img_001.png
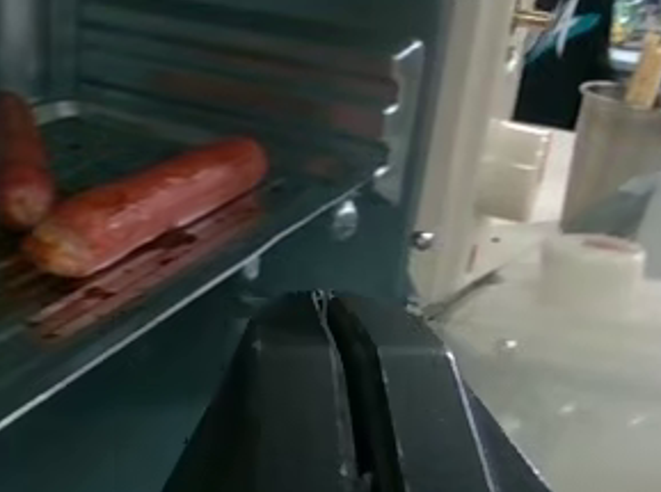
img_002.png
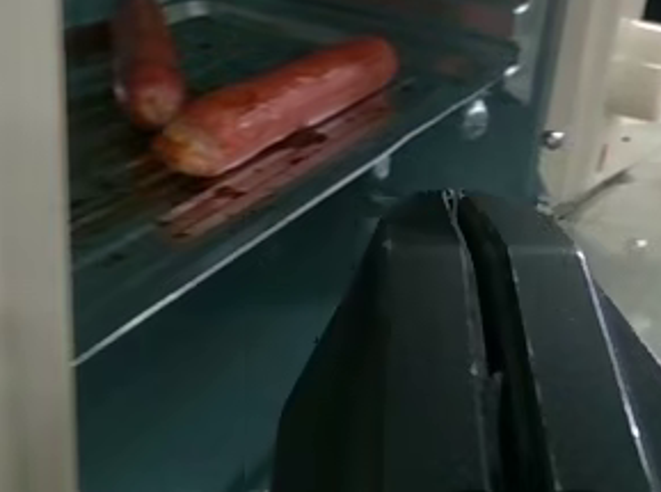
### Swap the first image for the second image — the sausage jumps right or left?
right

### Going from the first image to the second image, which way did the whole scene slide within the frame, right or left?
right

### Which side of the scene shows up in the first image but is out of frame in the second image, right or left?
right

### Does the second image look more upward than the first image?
no

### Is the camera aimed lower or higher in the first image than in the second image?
higher

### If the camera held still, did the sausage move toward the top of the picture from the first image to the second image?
yes

